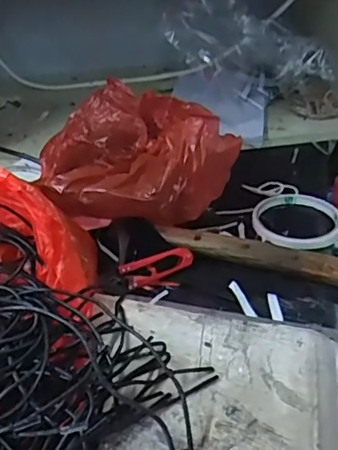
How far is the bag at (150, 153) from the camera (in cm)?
55.5
